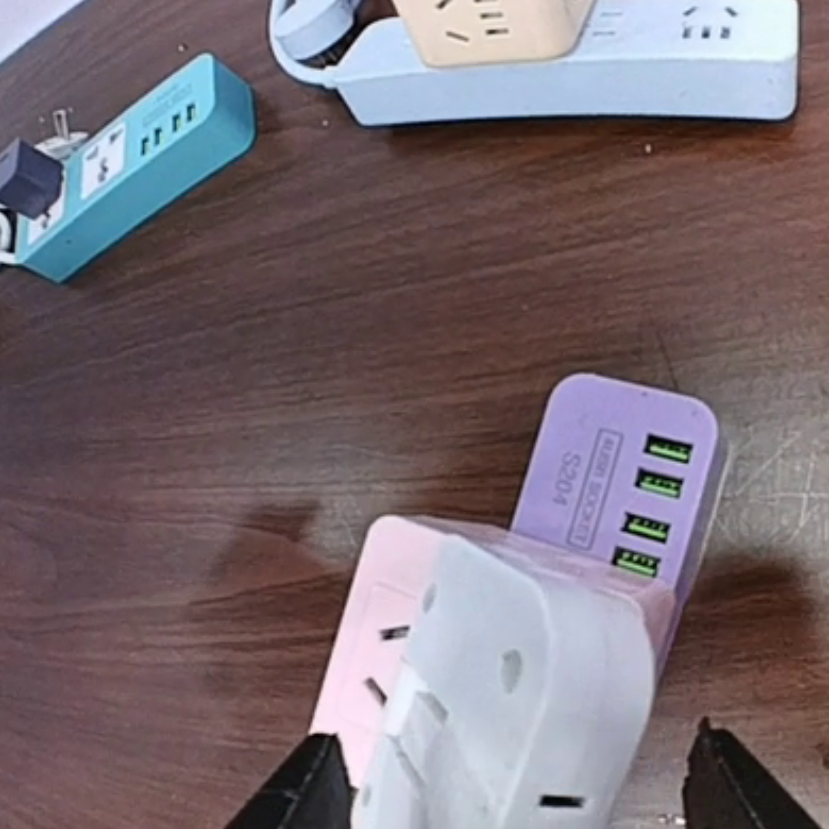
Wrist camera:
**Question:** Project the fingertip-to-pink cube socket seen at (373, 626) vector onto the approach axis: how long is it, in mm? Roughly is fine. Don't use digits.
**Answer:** forty-six millimetres

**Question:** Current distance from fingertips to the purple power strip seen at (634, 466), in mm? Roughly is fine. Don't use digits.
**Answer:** one hundred eight millimetres

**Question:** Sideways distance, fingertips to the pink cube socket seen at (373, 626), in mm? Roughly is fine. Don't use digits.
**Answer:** left twenty-nine millimetres

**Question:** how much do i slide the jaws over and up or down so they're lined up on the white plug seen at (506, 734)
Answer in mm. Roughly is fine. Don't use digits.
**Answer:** left one millimetre, up eight millimetres

